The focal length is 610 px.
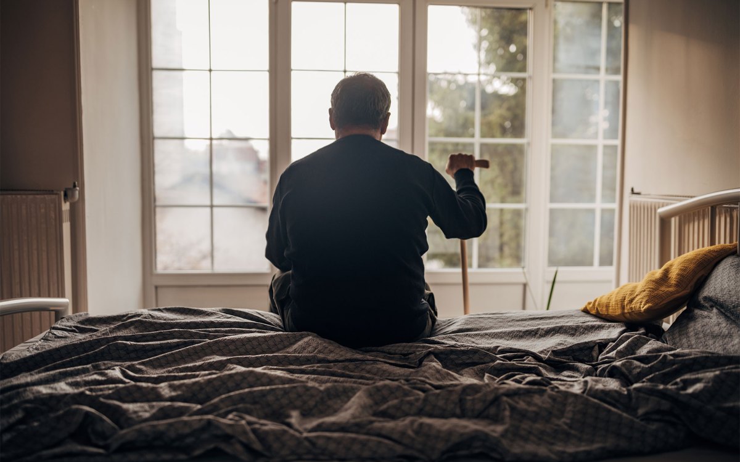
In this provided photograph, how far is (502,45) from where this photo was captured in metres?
3.82

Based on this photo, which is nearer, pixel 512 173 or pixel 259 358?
pixel 259 358

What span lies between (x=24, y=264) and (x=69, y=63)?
0.94m

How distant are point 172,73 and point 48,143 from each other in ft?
3.49

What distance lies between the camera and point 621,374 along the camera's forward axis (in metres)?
1.39

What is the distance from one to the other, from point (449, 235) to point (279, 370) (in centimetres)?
73

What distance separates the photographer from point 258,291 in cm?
379

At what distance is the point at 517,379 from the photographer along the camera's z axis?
1.38 metres

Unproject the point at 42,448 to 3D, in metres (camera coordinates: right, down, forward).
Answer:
(-0.58, 0.38, 1.08)

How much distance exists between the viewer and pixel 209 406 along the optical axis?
1.18 metres

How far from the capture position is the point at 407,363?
1.48m

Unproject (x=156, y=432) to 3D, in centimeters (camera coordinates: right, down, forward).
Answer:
(-38, 36, 109)

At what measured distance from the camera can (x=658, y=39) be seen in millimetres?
2930

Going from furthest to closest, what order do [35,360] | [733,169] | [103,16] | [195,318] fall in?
[103,16] > [733,169] > [195,318] > [35,360]

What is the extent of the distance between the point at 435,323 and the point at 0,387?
46.4 inches

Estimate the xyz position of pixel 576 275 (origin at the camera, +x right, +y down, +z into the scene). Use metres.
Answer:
(1.33, 0.29, 3.94)

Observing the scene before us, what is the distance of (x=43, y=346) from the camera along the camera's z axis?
1.54m

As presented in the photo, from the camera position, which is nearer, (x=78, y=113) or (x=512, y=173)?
(x=78, y=113)

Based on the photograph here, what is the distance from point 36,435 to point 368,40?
3.11 metres

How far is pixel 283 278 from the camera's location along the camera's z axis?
6.46 ft

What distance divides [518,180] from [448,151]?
493 millimetres

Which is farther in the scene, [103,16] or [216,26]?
[216,26]

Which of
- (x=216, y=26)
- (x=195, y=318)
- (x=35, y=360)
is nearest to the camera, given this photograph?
(x=35, y=360)
